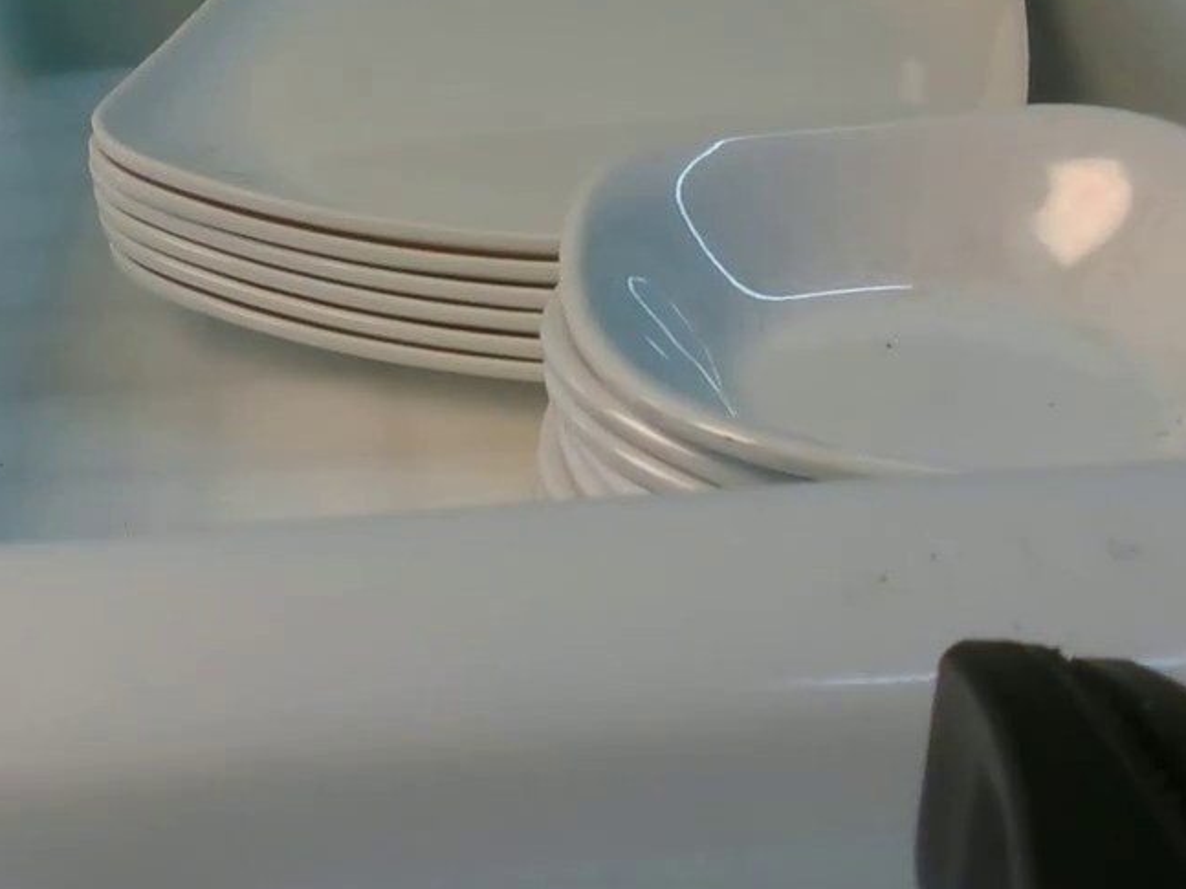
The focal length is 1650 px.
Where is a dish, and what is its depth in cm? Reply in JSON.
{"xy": [475, 30], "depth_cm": 50.6}
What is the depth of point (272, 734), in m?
0.136
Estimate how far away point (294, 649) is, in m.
0.141
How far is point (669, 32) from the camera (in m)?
0.500
